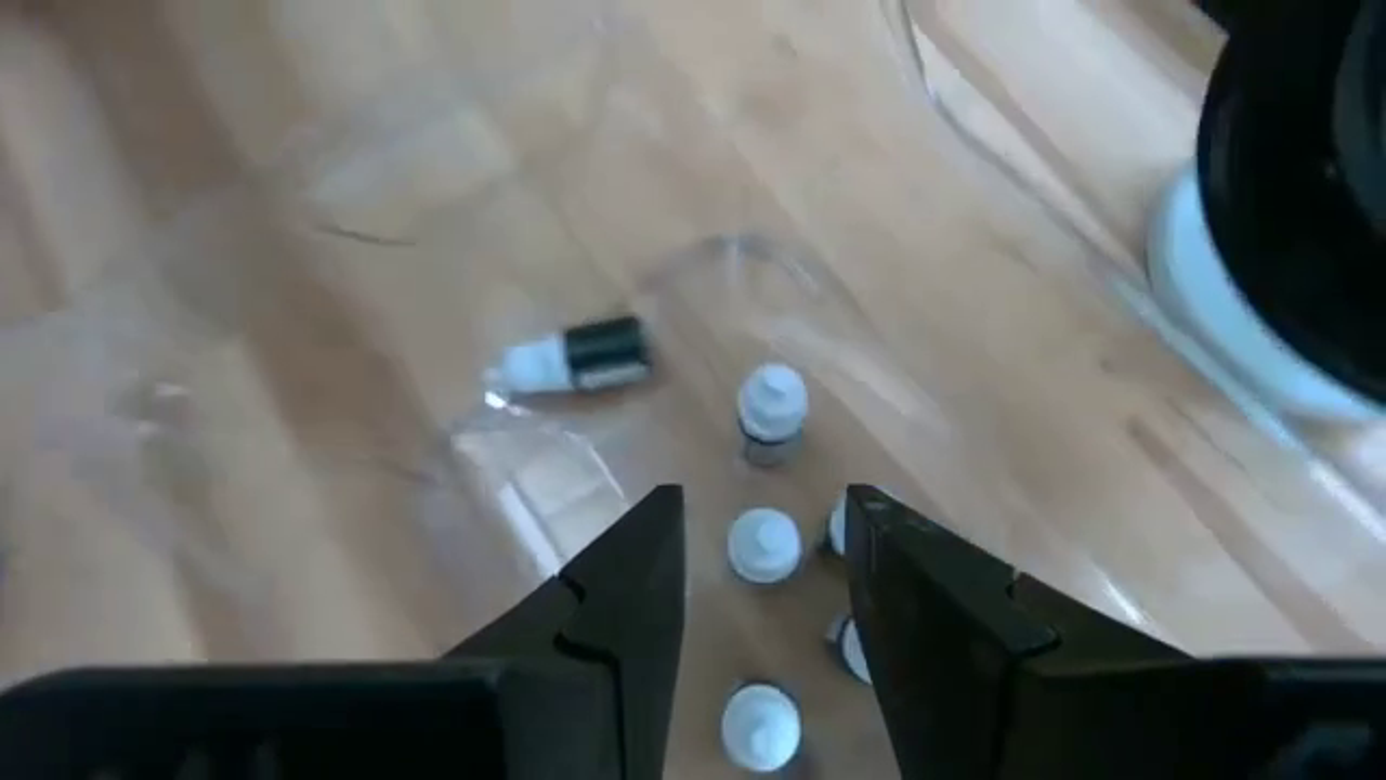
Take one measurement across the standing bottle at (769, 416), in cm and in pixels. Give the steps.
True size ≈ 1.7 cm
Edges: (739, 416), (806, 416)
Size in the image = 806 − 739 = 67 px
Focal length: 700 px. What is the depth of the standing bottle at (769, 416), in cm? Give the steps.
Depth = focal length × true size ÷ size in the image = 700 × 1.7 ÷ 67 = 17.8 cm
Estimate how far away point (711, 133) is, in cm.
25.5
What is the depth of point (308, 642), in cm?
19.9
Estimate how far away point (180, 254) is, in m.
0.240
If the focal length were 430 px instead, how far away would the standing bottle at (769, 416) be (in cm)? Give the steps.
Depth = focal length × true size ÷ size in the image = 430 × 1.7 ÷ 67 = 10.9 cm
